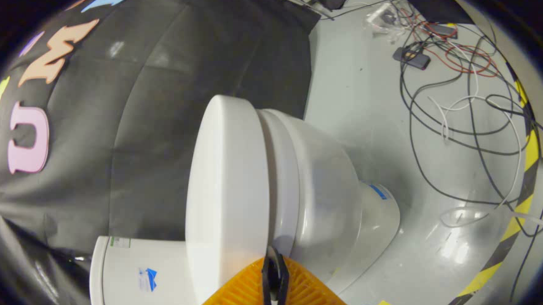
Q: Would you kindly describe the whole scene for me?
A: A white toilet with its lid closed stands on a grey floor, next to a black sheet with colourful letters on it. Tangled cables and small electronic parts lie on the floor to the right, near yellow and black striped tape. Part of an orange gripper shows at the bottom of the view.
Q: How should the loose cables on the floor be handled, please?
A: Gather them up gently without yanking, so that nothing gets unplugged or damaged.
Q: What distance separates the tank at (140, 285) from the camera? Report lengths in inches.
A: 10.8 in
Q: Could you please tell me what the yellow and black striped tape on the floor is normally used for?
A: Marking hazards or boundaries.
